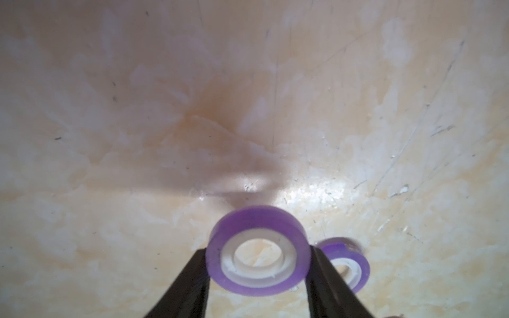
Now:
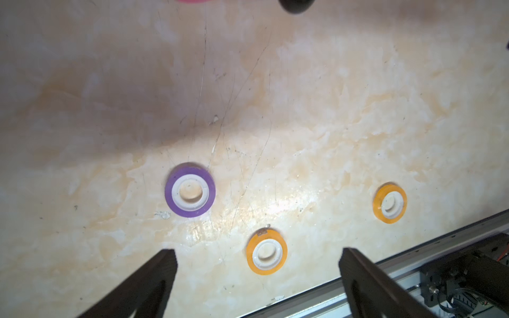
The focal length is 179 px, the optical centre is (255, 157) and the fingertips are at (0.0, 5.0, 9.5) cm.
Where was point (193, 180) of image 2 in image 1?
[343, 261]
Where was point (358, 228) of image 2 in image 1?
out of view
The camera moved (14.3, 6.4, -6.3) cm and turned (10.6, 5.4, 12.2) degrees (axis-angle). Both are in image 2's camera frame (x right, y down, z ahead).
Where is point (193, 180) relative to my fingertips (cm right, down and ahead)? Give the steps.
Match in image 1: (343, 261)
Lens distortion: small
With the camera's turn undone = (343, 261) rotated by (-10.6, -5.4, -12.2) degrees = (357, 282)
Disparity in x = 357 − 193 = 164 px
Pixels from centre = 357 − 255 = 102 px
Depth = (focal length × move right − pixels from centre × move ahead) ÷ disparity = (179 × 14.3 − 102 × (-6.3)) ÷ 164 = (2559.7 − (-642.6)) ÷ 164 = 3202.3 ÷ 164 = 19.5 cm
Right of the camera = (x − centre x) × depth ÷ focal length = (193 − 255) × 19.5 ÷ 179 = -6.8 cm
Down from the camera = (y − centre y) × depth ÷ focal length = (180 − 157) × 19.5 ÷ 179 = 2.5 cm
Offset = (right, down, depth) − fingertips = (-6.8, 2.5, 19.5) − (0.0, 5.0, 9.5) = (-6.8, -2.5, 10.0) cm
Between the fingers? no
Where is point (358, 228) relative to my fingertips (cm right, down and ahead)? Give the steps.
Match in image 1: out of view, so can't triangulate
Estimated depth ≈ 25.6 cm
Right of the camera ≈ 14.7 cm
Down from the camera ≈ 9.6 cm
Offset = (right, down, depth) − fingertips = (14.7, 9.6, 25.6) − (0.0, 5.0, 9.5) = (14.7, 4.6, 16.1) cm
Between the fingers? no
